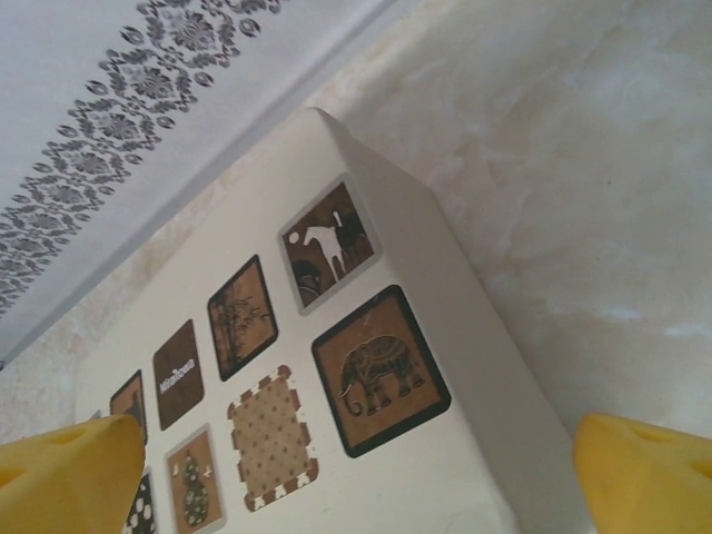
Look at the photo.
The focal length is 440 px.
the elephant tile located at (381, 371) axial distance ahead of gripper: 3 centimetres
